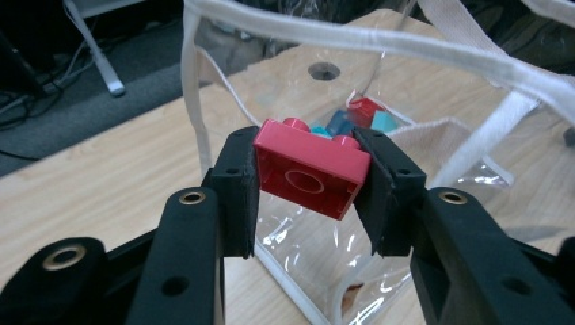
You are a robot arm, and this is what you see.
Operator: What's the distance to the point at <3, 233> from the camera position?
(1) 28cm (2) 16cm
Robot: 1
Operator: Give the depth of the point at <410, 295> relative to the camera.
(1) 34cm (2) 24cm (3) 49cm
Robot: 2
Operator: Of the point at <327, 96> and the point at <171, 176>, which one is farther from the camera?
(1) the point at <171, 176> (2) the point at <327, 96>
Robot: 2
